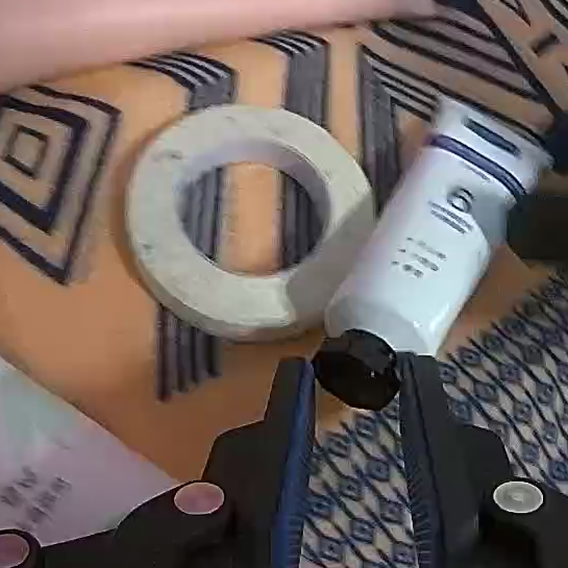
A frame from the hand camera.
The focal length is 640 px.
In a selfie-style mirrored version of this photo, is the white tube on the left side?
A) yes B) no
A
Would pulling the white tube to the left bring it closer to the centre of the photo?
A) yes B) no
A
